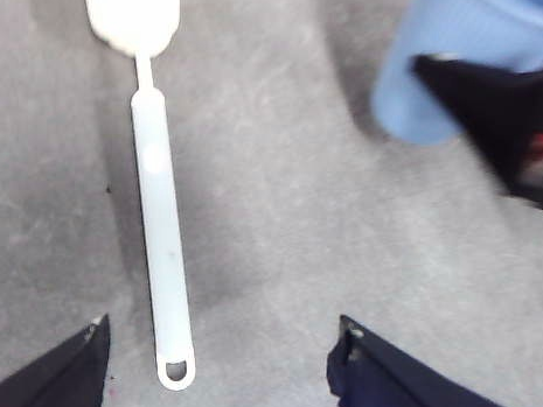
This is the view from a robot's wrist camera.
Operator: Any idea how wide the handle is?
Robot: Probably around 0.7in.
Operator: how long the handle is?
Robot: Probably 6.7in.
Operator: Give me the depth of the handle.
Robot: Depth: 10.8in.
